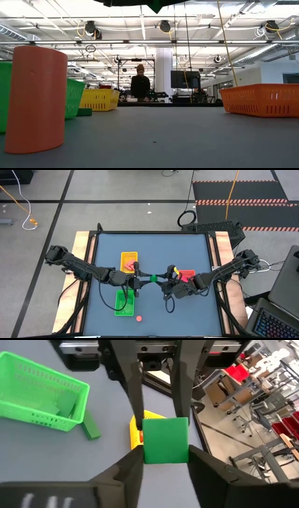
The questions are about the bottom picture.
Question: Based on this photo, what's the distance between the green bar near 89,427 and the spot at pixel 54,403? [cm]
Answer: approximately 9.0cm

Question: Could you estimate how far the green bar near 89,427 is from the camera? [cm]
Answer: approximately 32.4cm

Question: Which one's further back, the spot at pixel 239,405 or the spot at pixel 54,403?
Answer: the spot at pixel 239,405

Question: If you stretched a string from the spot at pixel 110,401 straight to the spot at pixel 159,410, how long would it be? [cm]
Answer: approximately 19.1cm

Question: The spot at pixel 259,457 is how far from the camera? [cm]
Answer: approximately 257.5cm

Question: how far the spot at pixel 161,350 from the spot at pixel 239,405
[cm]
Answer: approximately 401.8cm

Question: In this photo, does the spot at pixel 125,426 lie less than 20cm from the point the shot was taken from? Yes or no?
Answer: no

Question: Tell which is farther away: the spot at pixel 159,410 or the spot at pixel 161,350.
Answer: the spot at pixel 159,410

